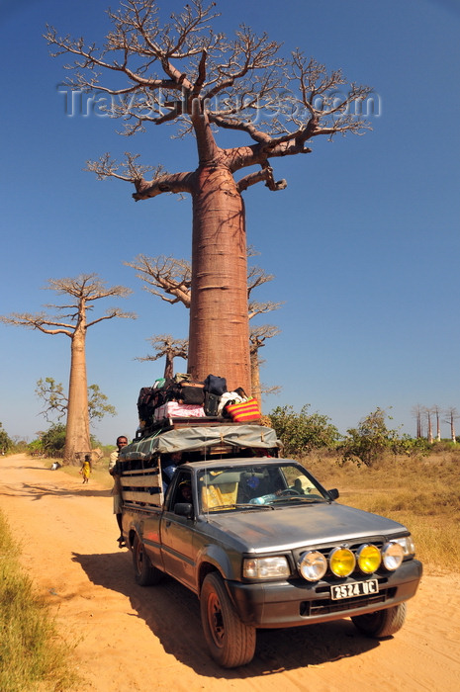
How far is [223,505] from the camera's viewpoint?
13.0ft

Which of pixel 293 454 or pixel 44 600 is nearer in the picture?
pixel 44 600

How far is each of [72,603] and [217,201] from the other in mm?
7001

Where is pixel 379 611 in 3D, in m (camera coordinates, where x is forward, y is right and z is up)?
(3.59, 1.01, -1.80)

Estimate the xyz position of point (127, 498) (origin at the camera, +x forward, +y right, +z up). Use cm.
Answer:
(596, -116, -172)

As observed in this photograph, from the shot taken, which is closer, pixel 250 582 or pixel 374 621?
pixel 250 582

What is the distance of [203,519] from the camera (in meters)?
3.78

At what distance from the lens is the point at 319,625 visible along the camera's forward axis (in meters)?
3.95

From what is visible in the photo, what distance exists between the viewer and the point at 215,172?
9.93m

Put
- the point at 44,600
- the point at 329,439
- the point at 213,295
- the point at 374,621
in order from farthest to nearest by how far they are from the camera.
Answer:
the point at 329,439 > the point at 213,295 > the point at 44,600 > the point at 374,621

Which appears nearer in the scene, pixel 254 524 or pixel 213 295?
pixel 254 524

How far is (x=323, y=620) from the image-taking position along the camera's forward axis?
306cm

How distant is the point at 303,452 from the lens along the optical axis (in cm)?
1784

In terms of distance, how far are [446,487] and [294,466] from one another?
28.1 feet

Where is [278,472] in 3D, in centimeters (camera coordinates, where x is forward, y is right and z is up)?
(446, 41, -106)

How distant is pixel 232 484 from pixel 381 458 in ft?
43.3

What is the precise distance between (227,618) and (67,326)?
26225 millimetres

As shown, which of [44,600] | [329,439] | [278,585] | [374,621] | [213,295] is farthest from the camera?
[329,439]

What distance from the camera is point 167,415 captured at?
5219mm

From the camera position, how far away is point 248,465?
4277mm

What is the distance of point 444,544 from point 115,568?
12.5ft

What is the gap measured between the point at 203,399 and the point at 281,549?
8.78 ft

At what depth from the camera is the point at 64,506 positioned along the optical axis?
1177 cm
